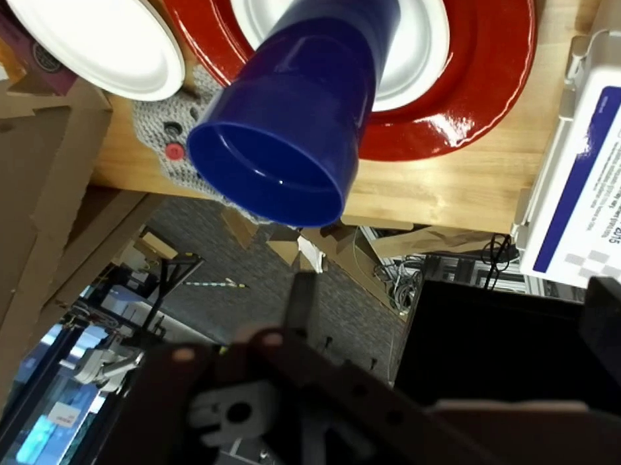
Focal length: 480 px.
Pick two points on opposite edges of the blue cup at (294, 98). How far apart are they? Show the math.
Real size: about 7.2 cm
Edge pixels: (233, 82), (367, 119)
Size in the image = sqrt((367 - 233)^2 + (119 - 82)^2) = 139 px
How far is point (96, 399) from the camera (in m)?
4.198
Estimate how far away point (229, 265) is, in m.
3.831
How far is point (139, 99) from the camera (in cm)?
46.5
